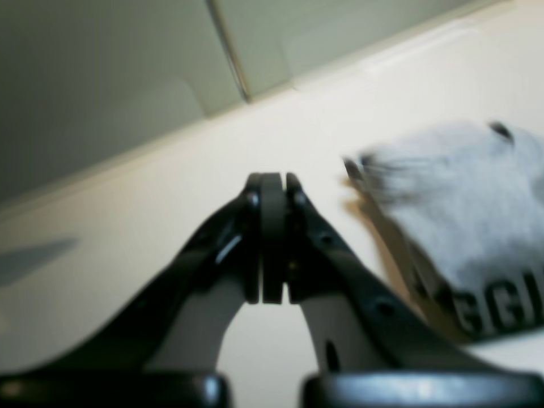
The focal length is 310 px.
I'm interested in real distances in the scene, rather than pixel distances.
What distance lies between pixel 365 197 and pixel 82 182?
2.262ft

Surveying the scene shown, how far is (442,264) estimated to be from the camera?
21.7cm

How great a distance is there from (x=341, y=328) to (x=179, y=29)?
71.4 cm

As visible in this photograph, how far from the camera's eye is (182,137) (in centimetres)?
73.4

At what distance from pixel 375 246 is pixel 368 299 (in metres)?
0.244

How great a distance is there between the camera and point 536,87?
1.310 ft

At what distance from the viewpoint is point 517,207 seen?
0.233 m

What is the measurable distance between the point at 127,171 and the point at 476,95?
0.664 m

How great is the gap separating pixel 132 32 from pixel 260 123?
31.4 centimetres

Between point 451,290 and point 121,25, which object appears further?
point 121,25

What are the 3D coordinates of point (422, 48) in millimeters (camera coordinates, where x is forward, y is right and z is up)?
(646, 315, 326)

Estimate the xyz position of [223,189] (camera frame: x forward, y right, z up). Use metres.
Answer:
(0.474, -0.075, 0.022)

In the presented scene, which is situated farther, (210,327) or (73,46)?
(73,46)

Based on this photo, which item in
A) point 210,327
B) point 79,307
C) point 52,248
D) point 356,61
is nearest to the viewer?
point 210,327

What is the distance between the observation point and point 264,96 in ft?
2.431

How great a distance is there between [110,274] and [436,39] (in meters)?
0.767

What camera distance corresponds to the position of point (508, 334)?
20.2cm

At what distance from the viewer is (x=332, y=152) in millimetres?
452

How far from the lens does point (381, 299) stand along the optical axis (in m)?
0.064

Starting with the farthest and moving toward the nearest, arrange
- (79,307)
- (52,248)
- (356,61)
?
(356,61)
(52,248)
(79,307)

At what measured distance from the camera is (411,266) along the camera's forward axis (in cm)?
25.5

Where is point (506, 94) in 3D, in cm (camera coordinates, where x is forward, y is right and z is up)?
(41.0, 31.4, 14.6)

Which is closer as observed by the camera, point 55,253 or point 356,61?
point 55,253
